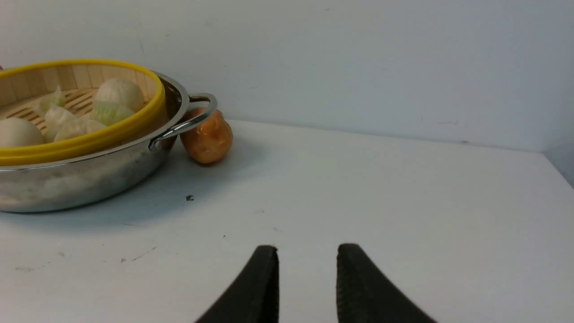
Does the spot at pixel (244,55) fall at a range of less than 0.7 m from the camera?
yes
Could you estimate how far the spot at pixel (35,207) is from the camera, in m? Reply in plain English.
It's about 0.367 m away.
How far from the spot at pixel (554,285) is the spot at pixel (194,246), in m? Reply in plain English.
About 0.310 m apart.
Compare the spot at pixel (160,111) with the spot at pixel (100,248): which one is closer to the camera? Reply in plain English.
The spot at pixel (100,248), by the look of it.
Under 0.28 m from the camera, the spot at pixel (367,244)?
no
